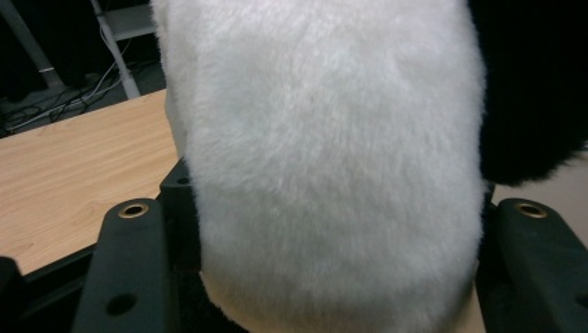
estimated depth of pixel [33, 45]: 158.4 centimeters
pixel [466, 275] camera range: 6.8 centimeters
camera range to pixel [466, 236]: 6.6 centimeters
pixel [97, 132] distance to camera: 34.6 centimeters
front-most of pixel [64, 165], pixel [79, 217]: pixel [79, 217]
